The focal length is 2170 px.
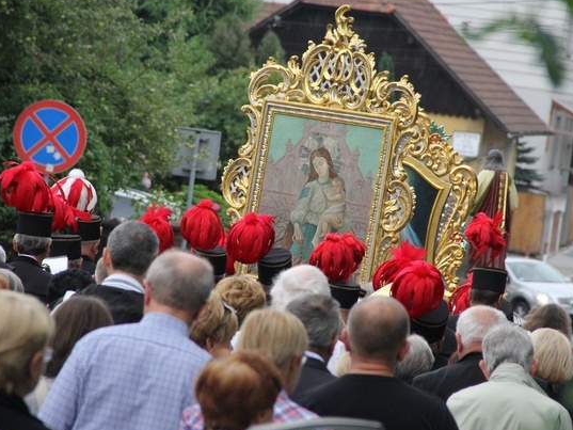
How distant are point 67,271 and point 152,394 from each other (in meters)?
4.45

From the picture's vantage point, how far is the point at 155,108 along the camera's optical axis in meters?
31.4

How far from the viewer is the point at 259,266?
16.7 meters

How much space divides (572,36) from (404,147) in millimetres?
15990

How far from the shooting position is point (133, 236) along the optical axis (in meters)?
9.84

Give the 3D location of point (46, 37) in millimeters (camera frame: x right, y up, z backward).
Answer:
(-3055, 2254, -27597)

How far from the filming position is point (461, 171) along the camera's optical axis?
19110mm

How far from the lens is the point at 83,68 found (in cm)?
2882

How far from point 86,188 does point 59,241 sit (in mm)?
1461

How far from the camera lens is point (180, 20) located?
5615cm

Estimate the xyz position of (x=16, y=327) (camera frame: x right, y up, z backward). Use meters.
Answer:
(-0.77, -0.32, -6.20)

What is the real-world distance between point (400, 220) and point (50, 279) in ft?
22.4

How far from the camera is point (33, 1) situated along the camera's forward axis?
87.2ft

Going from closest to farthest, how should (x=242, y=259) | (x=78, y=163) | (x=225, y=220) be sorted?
(x=242, y=259) → (x=78, y=163) → (x=225, y=220)

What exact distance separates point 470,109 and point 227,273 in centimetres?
4271

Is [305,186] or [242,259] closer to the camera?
[242,259]

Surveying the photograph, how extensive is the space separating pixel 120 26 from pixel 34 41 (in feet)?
9.56

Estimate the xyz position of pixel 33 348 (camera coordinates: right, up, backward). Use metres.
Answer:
(-0.73, -0.38, -6.25)

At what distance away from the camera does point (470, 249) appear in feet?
64.3

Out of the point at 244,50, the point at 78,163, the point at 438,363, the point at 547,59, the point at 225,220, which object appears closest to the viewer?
the point at 547,59

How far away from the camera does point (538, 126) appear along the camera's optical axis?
6217cm

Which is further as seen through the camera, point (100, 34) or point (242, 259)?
point (100, 34)

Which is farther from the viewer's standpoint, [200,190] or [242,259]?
[200,190]
